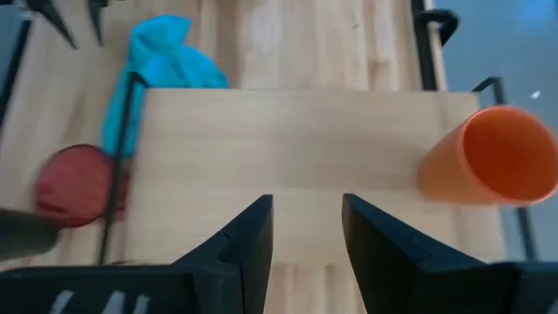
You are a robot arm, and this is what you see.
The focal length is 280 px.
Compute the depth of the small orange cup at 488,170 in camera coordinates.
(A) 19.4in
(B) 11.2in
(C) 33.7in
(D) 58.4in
B
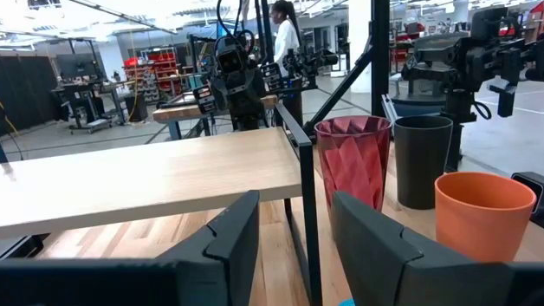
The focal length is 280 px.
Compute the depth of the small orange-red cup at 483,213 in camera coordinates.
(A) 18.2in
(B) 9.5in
B
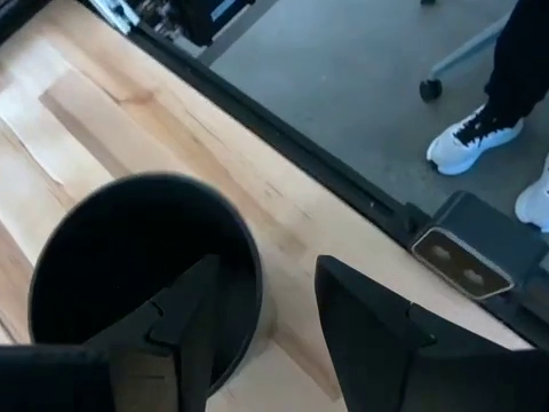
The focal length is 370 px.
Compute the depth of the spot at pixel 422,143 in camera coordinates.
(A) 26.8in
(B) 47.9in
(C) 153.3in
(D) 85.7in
B
